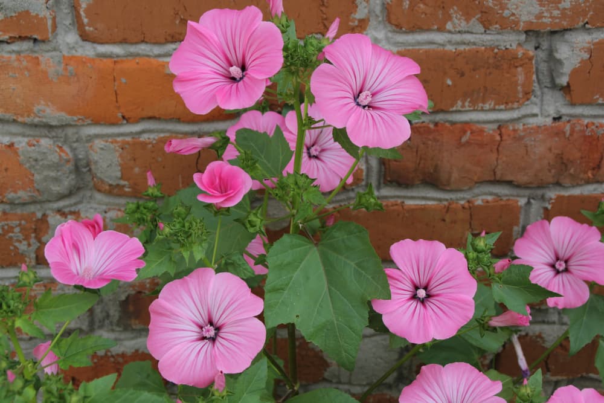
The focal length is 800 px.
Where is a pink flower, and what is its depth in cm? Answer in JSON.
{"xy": [205, 328], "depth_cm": 64.6}
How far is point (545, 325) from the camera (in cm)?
89.8
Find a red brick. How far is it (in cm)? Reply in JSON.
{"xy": [437, 223], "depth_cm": 85.9}
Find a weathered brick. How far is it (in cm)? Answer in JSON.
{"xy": [475, 77], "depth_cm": 81.0}
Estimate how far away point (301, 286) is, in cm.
65.4
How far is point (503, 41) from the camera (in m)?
0.80
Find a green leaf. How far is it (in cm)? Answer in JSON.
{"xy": [325, 287], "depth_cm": 65.8}
